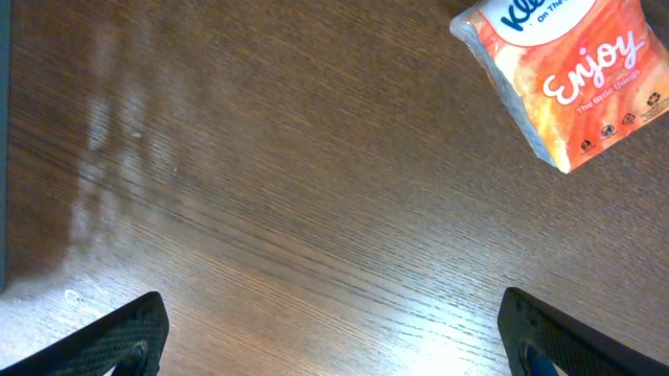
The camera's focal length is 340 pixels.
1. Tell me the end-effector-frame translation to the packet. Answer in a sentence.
In the end effector's own frame, reaching the packet takes a move of 0.082 meters right, 0.062 meters up and 0.054 meters forward.
